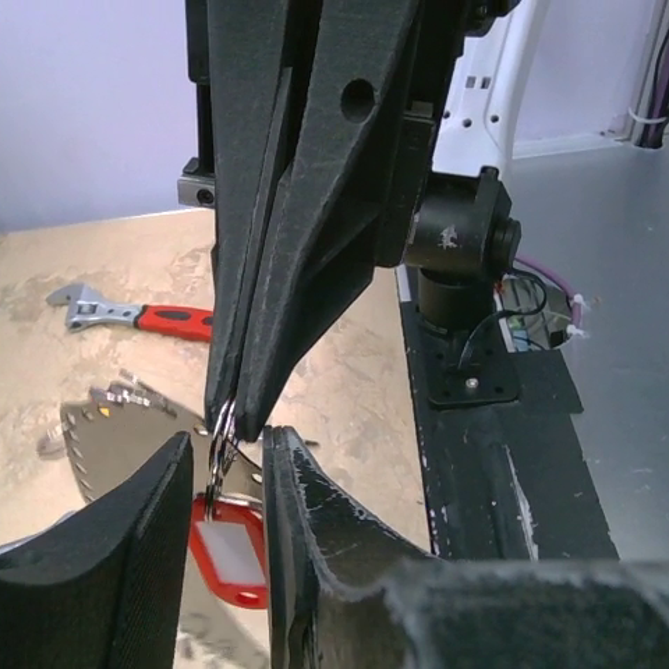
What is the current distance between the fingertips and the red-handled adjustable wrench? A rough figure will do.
The gap is 18 inches.
